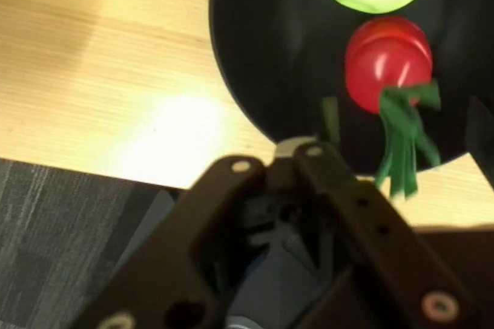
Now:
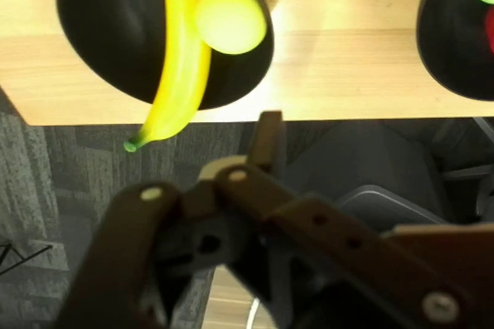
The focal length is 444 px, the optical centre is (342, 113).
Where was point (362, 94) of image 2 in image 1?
[153, 139]
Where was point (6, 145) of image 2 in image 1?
out of view
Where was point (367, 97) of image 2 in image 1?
[161, 147]
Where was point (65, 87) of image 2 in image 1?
out of view
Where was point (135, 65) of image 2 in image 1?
out of view
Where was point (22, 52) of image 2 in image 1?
out of view
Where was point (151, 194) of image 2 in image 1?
on the gripper
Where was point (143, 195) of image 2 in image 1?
on the gripper
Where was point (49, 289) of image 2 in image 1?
out of view
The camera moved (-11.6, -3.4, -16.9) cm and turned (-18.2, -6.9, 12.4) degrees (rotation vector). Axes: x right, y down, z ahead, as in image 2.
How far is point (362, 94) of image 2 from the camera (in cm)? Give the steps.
In image 1: (153, 139)
Lens distortion: small
Without the rotation = (153, 139) rotated by (18.2, 6.9, -12.4) degrees = (205, 32)
Shift in x = 205 - 362 = -157 px
Pixels from centre = 205 - 342 = -137 px
Depth = (focal length * move right - pixels from centre * move ahead) / shift = (444 * (-11.6) - (-137) * (-16.9)) / (-157) = (-5150.4 - 2315.3) / (-157) = -7465.7 / (-157) = 47.6 cm
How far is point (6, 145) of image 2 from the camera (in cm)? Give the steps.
In image 1: out of view, so can't triangulate
Estimated depth ~ 159.6 cm
